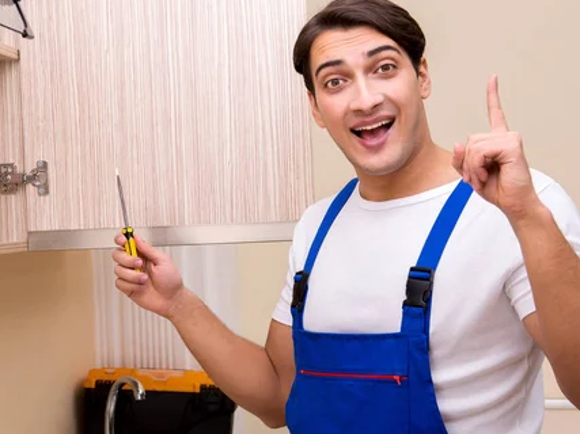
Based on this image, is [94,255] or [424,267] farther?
[94,255]

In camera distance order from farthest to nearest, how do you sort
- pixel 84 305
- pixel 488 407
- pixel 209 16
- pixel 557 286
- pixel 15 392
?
pixel 84 305 → pixel 15 392 → pixel 209 16 → pixel 488 407 → pixel 557 286

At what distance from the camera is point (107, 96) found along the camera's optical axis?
5.78 ft

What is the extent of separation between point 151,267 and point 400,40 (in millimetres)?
592

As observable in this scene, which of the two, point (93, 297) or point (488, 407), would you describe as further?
point (93, 297)

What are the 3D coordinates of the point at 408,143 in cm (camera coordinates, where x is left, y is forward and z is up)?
(-19, 147, 12)

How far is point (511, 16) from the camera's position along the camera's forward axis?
2.67 meters

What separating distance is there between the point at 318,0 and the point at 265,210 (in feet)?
3.92

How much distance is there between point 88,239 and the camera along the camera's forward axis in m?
1.78

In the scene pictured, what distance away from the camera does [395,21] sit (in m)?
1.49

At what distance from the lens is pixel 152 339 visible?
268 centimetres

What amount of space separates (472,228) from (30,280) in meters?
1.34

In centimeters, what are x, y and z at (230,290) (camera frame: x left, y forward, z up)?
(18, 271, -22)

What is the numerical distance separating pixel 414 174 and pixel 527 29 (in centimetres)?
132

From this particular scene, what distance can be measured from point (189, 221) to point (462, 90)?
1235 millimetres

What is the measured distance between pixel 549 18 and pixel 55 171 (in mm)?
1574

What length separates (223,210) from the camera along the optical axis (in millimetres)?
1745

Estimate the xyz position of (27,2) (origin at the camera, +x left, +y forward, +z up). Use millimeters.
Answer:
(526, 1788, 432)

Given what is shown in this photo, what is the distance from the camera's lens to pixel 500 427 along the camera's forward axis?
139 centimetres

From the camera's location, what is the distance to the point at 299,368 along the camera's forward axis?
5.16ft

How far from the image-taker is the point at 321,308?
1.54 meters

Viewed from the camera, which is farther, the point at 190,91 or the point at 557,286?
the point at 190,91

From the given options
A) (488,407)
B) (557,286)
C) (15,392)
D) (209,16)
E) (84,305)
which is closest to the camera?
(557,286)
